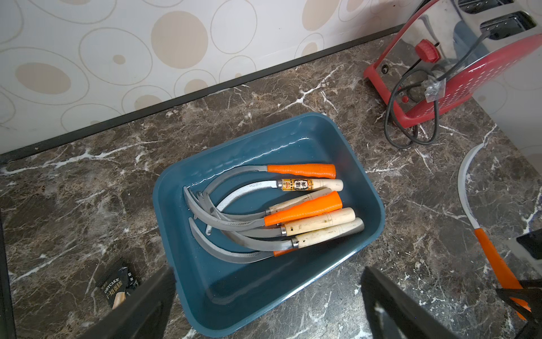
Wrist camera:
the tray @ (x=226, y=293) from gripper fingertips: 277 millimeters
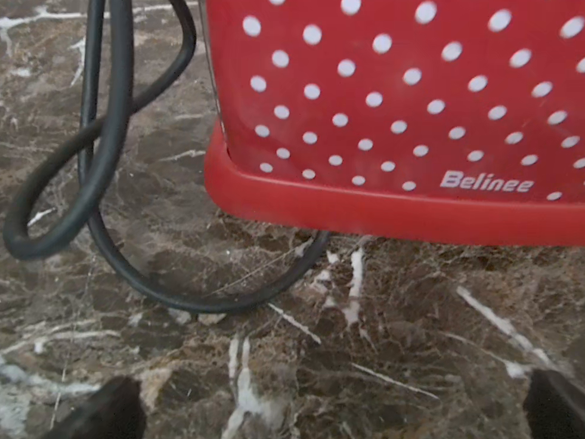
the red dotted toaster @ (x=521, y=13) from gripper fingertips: 117 millimeters
